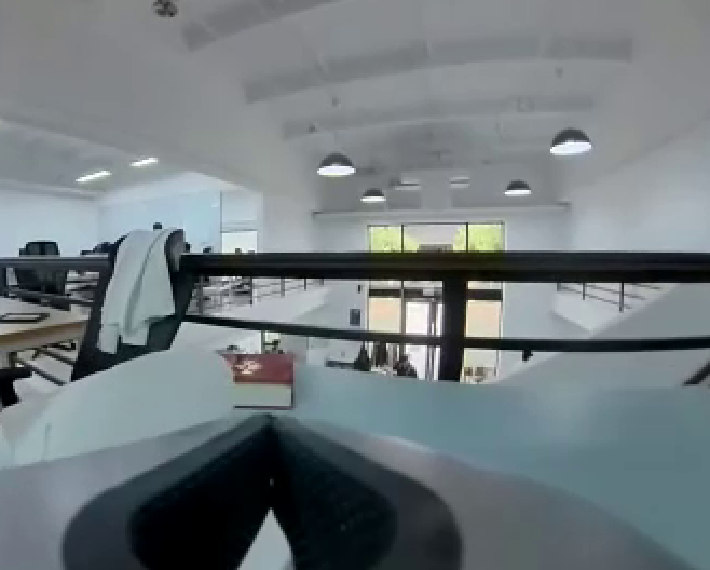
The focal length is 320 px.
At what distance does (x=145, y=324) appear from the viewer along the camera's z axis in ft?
2.812

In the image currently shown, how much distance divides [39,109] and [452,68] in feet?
16.300

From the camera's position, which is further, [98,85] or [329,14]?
[329,14]

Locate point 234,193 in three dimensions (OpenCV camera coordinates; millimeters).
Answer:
(-2144, -1661, 5420)

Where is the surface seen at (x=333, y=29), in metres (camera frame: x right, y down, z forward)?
(-0.132, -3.136, 3.356)

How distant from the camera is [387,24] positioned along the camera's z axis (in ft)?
10.997

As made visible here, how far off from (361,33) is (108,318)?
4.305 metres

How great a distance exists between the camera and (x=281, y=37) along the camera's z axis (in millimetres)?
3406

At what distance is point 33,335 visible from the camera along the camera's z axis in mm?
815

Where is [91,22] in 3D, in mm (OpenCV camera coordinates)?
(-2427, -2579, 1909)

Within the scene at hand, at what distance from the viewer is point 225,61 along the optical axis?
3.688 m

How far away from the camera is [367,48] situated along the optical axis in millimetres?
3810

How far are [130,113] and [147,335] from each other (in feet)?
10.531

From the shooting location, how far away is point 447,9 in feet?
10.148

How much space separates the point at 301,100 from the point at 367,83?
3.754 feet

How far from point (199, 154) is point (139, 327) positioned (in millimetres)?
3745

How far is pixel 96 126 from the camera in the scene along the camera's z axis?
228.8 centimetres

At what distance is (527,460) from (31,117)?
3517 millimetres

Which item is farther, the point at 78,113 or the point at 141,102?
the point at 141,102

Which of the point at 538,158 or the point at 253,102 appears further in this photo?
the point at 538,158

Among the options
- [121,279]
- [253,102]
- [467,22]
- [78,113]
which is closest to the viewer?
[121,279]

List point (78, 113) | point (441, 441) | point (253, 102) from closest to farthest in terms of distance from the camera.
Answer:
point (441, 441) → point (78, 113) → point (253, 102)

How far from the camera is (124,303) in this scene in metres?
0.869
